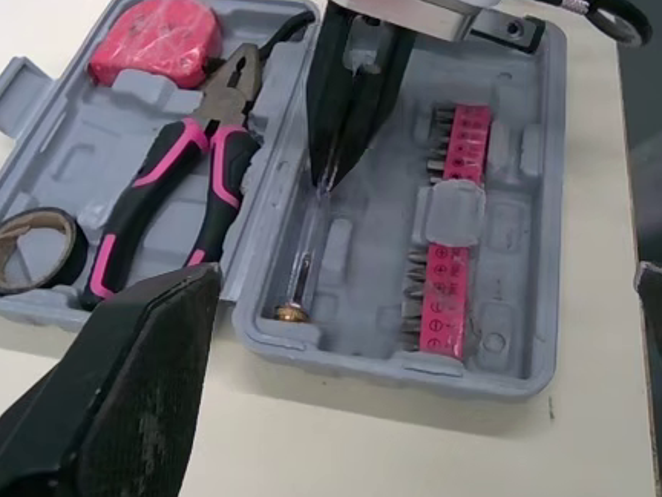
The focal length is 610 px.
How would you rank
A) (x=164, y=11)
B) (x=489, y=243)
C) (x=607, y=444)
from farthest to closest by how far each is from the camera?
(x=164, y=11) → (x=489, y=243) → (x=607, y=444)

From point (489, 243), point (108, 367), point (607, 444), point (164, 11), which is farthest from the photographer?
point (164, 11)

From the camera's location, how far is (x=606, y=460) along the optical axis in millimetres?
208

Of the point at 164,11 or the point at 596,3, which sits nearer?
the point at 596,3

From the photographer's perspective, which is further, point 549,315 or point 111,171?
point 111,171

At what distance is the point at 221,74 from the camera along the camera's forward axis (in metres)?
0.304

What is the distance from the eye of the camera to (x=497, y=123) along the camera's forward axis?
0.270 metres

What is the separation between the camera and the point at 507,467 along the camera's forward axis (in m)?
0.209

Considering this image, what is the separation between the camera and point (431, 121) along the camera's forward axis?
0.279 metres

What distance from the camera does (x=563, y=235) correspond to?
0.836ft

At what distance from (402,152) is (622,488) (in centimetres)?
16.1

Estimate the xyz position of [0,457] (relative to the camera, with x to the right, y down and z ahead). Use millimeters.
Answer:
(-31, 20, 60)

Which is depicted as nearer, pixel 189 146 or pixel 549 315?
pixel 549 315

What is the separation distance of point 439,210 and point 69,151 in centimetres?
17.9

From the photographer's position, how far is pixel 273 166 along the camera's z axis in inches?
10.52

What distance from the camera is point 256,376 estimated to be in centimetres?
23.3

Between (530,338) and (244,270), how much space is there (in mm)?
113

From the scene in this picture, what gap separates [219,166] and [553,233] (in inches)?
5.75

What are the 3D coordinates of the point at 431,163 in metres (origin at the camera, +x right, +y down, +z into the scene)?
(0.045, -0.037, 0.263)

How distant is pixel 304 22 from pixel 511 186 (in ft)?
0.461

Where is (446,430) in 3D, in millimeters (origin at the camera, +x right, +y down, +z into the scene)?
(42, 65, 216)

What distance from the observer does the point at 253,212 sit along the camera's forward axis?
0.839 ft

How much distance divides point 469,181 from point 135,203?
0.143m
